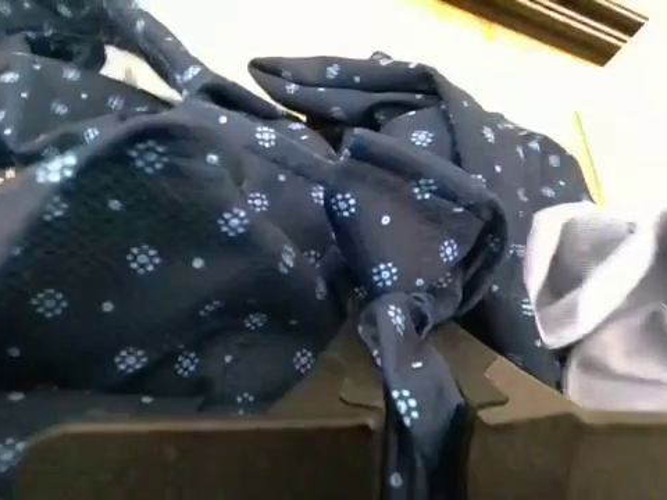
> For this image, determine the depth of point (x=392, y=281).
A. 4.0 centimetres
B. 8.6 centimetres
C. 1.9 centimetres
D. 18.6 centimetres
B
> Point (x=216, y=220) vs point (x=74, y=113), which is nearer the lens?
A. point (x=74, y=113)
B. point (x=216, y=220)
B
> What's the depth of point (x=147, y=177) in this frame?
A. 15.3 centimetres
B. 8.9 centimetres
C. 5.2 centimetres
B
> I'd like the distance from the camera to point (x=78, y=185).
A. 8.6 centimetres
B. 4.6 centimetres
A
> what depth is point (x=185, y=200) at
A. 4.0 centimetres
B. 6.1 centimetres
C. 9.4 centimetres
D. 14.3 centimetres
C
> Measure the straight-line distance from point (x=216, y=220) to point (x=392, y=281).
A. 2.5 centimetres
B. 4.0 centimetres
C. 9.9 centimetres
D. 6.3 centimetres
B
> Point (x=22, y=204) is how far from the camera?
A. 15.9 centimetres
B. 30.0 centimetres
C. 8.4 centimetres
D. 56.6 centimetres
C
